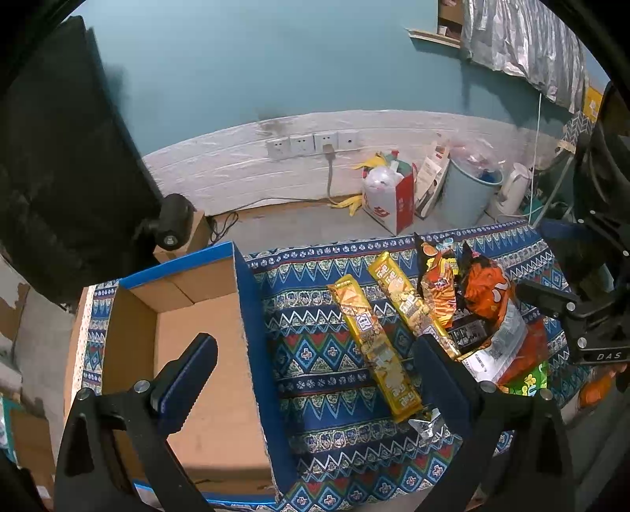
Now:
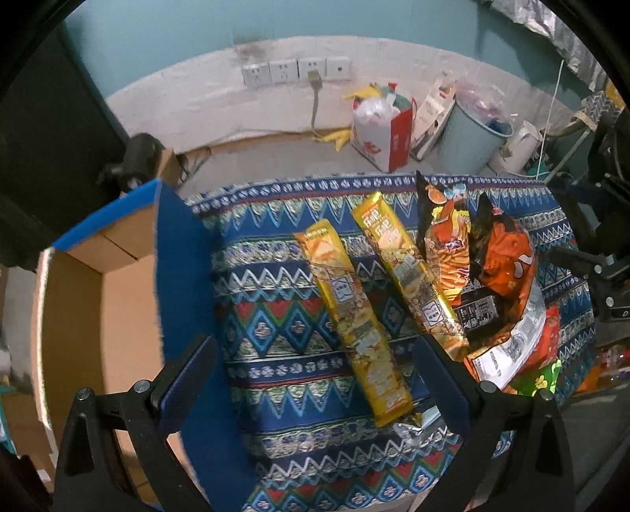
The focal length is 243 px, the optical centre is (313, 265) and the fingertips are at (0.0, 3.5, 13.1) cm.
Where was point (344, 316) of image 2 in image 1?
[366, 340]
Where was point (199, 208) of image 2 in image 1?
[250, 266]
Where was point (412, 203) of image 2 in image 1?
[412, 258]
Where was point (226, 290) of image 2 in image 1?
[277, 326]
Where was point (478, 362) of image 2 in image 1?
[466, 362]
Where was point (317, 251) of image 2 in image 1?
[344, 297]
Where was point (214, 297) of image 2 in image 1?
[266, 332]
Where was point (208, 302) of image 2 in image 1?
[262, 336]
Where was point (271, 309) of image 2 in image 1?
[312, 339]
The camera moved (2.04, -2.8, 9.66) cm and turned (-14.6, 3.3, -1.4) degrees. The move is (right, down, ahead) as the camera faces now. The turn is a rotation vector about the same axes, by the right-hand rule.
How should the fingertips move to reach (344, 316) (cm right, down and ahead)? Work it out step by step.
In image 1: (366, 340)
Lens distortion: too large to triangulate
Depth ≈ 22.3 cm
Right of the camera = (x − centre x) × depth ÷ focal length = (344 − 313) × 22.3 ÷ 243 = 2.8 cm
Down from the camera = (y − centre y) × depth ÷ focal length = (316 − 265) × 22.3 ÷ 243 = 4.7 cm
Offset = (right, down, depth) − fingertips = (2.8, 4.7, 22.3) − (0.0, 3.5, 13.1) = (2.8, 1.2, 9.2) cm
Between the fingers? no
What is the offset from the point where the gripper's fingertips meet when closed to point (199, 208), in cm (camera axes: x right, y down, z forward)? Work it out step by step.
In image 1: (250, 266)
Lens distortion: too large to triangulate
Depth ≈ 29.2 cm
Right of the camera ≈ -15.2 cm
Down from the camera ≈ -7.6 cm
Offset = (right, down, depth) − fingertips = (-15.2, -7.6, 29.2) − (0.0, 3.5, 13.1) = (-15.2, -11.1, 16.1) cm
Between the fingers? no
